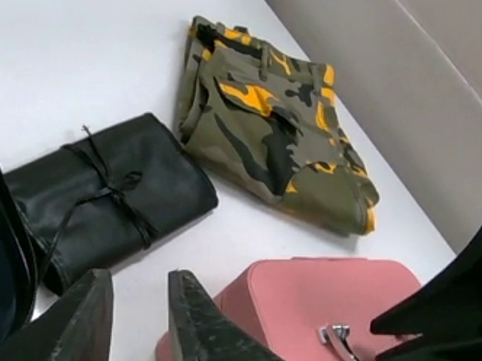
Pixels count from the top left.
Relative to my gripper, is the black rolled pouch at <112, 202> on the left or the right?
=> I'm going with left.
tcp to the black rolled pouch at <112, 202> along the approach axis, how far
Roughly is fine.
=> 0.26 metres in the pointing direction.
